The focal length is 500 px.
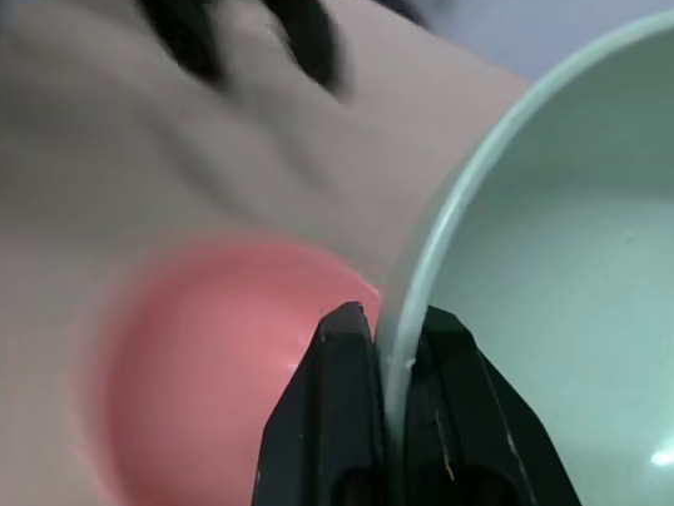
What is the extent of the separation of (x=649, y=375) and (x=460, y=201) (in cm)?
10.2

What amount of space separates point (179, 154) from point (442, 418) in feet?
0.877

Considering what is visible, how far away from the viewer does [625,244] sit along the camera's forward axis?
4.98 inches

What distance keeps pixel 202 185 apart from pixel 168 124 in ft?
0.167

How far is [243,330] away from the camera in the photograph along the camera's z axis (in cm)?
23.5

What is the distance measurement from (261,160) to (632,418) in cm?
25.4

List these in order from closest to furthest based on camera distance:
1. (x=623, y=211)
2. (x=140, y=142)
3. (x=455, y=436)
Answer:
(x=455, y=436) → (x=623, y=211) → (x=140, y=142)

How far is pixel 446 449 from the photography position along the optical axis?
0.200 ft

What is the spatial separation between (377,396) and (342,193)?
277mm

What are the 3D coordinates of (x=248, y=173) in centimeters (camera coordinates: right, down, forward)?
(-5.5, -5.0, 31.1)

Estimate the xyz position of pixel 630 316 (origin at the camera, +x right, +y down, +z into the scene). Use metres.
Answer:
(0.078, 0.017, 0.130)

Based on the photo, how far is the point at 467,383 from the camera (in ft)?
0.215

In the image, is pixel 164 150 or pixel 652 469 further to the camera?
pixel 164 150

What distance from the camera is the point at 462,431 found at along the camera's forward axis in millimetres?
60

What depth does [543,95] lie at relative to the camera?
6.9 centimetres

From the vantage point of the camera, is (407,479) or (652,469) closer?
(407,479)

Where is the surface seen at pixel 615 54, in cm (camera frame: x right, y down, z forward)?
(4.0, -2.9, 7.2)

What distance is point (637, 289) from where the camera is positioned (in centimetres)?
13.0

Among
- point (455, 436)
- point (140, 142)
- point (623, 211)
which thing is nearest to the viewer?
point (455, 436)

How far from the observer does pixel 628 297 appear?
0.129 metres

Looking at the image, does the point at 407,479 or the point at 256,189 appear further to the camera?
the point at 256,189

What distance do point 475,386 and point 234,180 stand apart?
10.12 inches

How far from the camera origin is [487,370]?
7.0 cm
